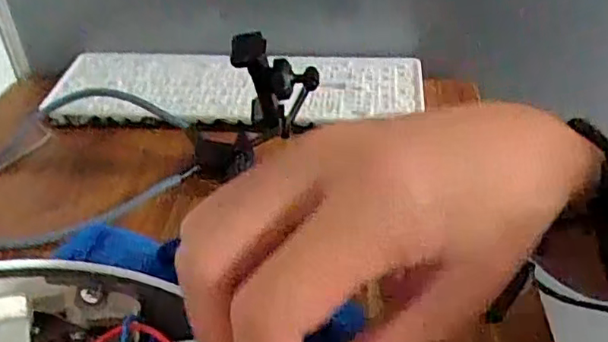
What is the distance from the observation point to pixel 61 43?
1.14m

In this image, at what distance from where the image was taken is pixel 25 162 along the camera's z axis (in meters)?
0.69

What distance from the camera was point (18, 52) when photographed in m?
0.82

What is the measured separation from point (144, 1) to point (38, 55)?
352 millimetres

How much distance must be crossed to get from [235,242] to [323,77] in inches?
22.85

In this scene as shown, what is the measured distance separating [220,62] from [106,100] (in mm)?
164

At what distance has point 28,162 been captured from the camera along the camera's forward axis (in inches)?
27.22

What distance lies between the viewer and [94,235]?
460 millimetres

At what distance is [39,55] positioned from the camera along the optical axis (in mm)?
1178

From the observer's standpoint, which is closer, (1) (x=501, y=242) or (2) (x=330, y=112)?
(1) (x=501, y=242)

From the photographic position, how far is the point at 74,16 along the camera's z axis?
1065 mm

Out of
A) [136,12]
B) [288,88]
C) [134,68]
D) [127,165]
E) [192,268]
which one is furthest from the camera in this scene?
[136,12]

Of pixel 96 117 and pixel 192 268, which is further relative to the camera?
pixel 96 117

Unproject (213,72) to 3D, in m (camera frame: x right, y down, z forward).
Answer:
(-0.115, -0.126, 0.758)

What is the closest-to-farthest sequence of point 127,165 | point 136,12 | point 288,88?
point 288,88
point 127,165
point 136,12

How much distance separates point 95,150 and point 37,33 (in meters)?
0.57

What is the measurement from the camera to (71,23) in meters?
1.08

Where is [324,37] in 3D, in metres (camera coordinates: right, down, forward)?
(0.028, -0.179, 0.798)

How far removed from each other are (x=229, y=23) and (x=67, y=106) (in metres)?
0.28

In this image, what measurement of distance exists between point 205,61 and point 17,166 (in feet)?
0.86

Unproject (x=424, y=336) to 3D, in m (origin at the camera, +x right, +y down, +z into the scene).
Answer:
(0.036, 0.050, 0.179)

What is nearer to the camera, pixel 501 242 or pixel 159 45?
pixel 501 242

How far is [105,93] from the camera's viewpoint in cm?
66.4
